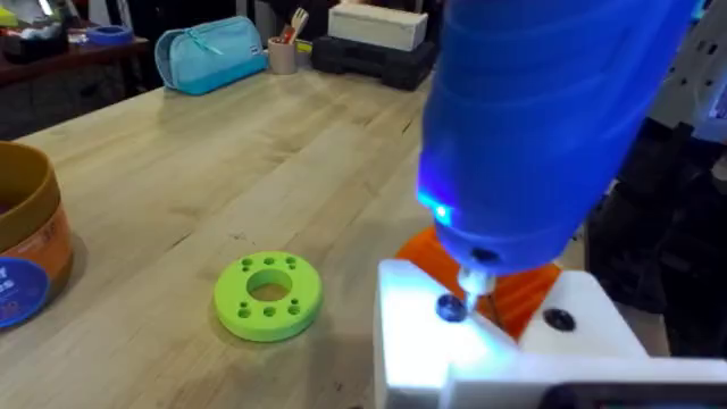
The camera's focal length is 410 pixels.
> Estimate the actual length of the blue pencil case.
200 mm or so.
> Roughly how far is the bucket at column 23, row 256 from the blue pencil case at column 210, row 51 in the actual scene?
It comes to 503 mm.
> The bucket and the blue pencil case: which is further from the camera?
Farther: the blue pencil case
